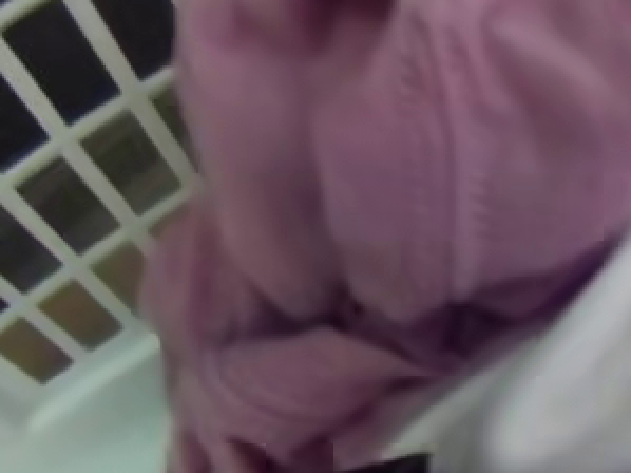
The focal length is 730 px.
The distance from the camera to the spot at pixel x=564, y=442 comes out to 8 cm.
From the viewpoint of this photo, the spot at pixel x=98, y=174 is 18 cm away.
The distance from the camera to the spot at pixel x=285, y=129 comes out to 12 cm.
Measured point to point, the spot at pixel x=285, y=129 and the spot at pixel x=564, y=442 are 7 cm apart.
